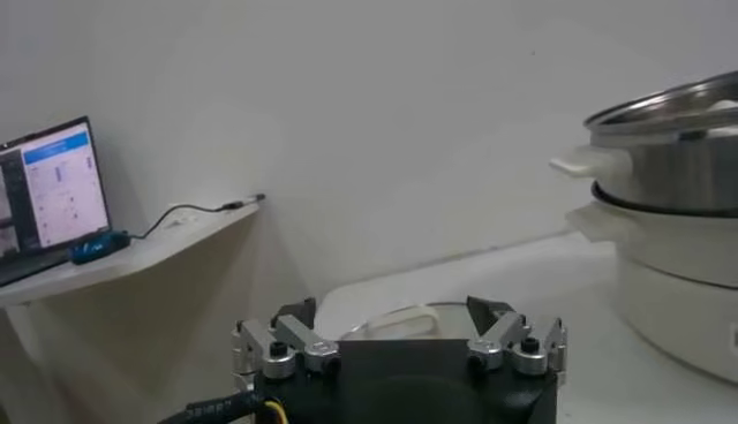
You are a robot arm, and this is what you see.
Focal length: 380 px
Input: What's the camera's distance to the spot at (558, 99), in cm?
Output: Around 63.1 cm
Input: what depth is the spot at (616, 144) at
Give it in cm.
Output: Around 31.1 cm
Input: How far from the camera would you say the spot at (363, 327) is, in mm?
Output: Around 551 mm
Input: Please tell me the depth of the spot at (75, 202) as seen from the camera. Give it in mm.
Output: Around 735 mm
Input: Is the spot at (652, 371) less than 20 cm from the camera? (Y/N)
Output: N
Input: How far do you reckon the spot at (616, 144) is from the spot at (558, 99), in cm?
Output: Around 36.5 cm
